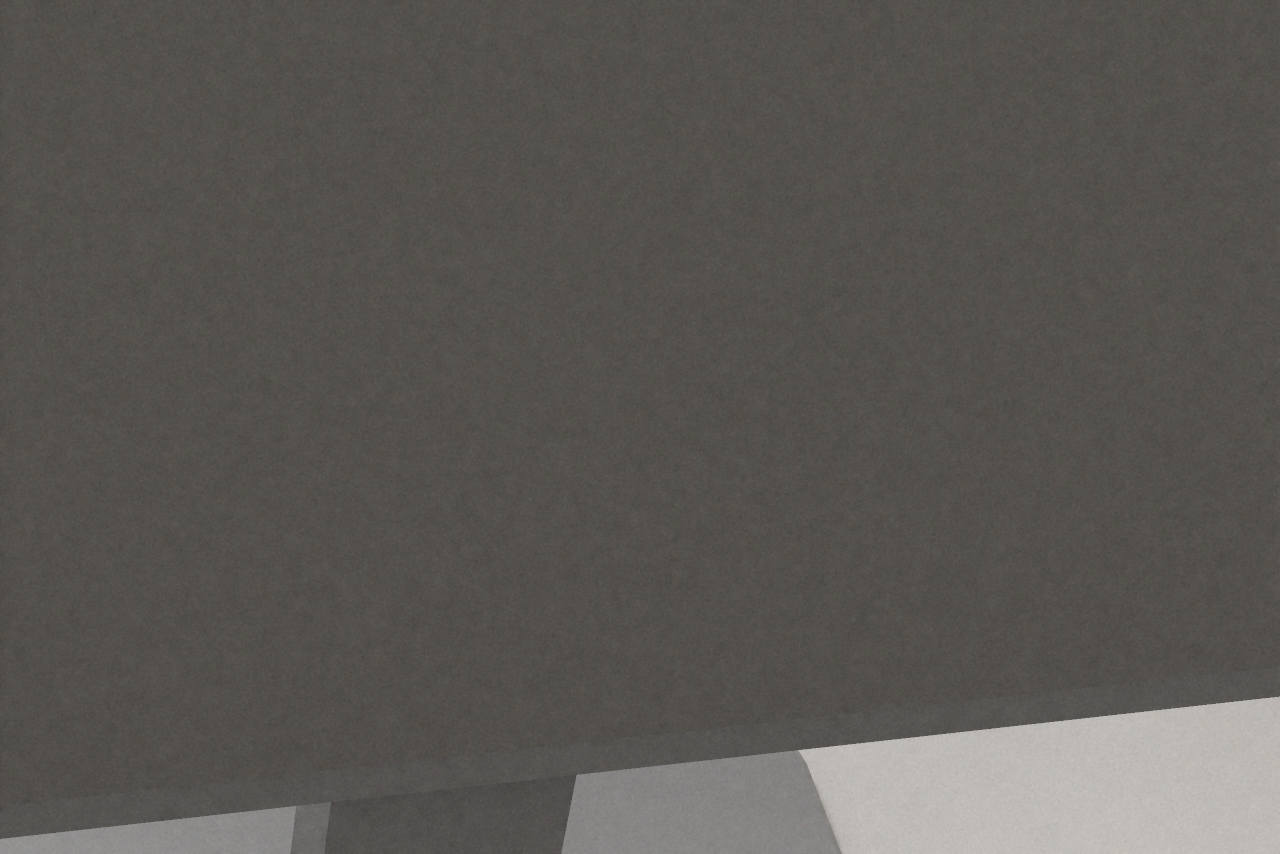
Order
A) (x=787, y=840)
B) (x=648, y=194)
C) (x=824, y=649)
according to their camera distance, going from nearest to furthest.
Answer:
(x=648, y=194) < (x=824, y=649) < (x=787, y=840)

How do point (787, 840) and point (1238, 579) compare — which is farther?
point (787, 840)

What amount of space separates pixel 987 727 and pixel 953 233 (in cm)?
15.4

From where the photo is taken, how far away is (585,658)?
0.832 m

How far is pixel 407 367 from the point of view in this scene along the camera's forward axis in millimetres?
759

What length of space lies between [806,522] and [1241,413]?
9.5 cm

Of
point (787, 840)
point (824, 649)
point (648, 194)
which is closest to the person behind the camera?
point (648, 194)

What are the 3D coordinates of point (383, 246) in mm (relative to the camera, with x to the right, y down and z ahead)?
(-47, -33, 735)

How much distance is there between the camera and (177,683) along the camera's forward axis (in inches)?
31.64

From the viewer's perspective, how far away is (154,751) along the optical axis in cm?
81.6

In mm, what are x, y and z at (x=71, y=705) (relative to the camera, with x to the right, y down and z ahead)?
(-114, 56, 800)

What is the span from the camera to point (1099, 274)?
79.1cm

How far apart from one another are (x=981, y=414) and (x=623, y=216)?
0.342ft

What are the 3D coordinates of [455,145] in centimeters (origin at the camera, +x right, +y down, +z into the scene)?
(-3.3, -5.1, 72.3)

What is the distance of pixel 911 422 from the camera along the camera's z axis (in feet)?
2.649

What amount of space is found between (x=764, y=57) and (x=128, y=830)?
0.298 m

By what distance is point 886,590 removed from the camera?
0.842 metres

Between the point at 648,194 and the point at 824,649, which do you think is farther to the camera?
the point at 824,649

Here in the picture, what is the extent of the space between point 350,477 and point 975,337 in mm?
128

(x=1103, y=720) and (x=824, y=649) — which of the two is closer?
(x=824, y=649)

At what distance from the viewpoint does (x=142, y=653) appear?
2.608ft

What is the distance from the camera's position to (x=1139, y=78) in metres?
0.757

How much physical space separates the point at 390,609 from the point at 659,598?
58mm
